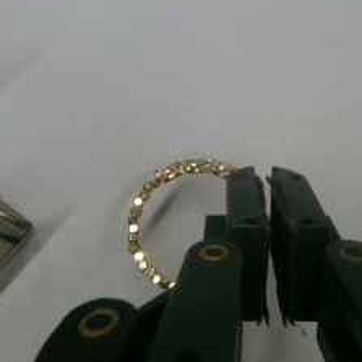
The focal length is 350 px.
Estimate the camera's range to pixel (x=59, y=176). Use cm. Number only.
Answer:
13.8
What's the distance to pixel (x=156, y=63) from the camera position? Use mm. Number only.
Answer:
154
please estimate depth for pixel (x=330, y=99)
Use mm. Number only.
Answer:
142
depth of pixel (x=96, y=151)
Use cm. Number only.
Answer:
14.0
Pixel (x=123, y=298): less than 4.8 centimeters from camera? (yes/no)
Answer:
no
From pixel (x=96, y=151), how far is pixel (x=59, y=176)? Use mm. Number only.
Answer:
16
